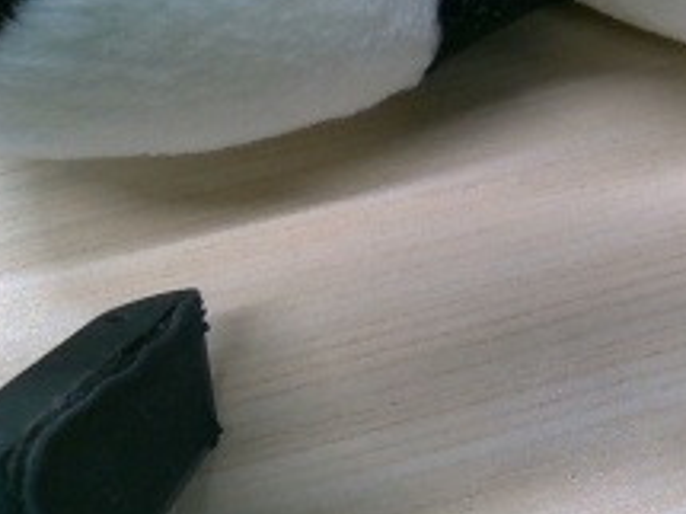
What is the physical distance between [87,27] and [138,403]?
0.124 ft

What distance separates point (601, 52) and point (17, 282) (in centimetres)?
11.1

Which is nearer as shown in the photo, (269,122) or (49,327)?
(269,122)

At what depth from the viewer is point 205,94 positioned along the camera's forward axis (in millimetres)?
82

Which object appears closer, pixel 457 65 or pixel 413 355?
pixel 413 355

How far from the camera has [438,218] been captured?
118 millimetres

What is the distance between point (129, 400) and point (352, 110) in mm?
49

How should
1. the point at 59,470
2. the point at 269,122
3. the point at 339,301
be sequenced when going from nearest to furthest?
the point at 59,470
the point at 269,122
the point at 339,301

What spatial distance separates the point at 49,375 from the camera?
0.074 metres

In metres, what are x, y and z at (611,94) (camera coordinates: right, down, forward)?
(0.050, -0.031, 0.124)

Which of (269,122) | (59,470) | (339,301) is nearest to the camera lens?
(59,470)

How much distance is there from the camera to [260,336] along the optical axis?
0.114 metres

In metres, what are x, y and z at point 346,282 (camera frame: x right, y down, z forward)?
(0.001, 0.004, 0.115)

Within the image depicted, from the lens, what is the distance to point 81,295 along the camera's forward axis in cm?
12.2

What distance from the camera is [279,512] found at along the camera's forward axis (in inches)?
3.98

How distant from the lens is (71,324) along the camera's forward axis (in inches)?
4.74

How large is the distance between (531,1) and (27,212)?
92 mm

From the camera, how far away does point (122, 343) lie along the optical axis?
0.079 metres

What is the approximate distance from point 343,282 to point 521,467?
4.1 cm

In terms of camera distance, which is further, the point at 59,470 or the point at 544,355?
the point at 544,355

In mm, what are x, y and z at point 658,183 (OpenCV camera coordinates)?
(55, -13, 114)

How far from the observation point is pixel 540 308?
0.107 m
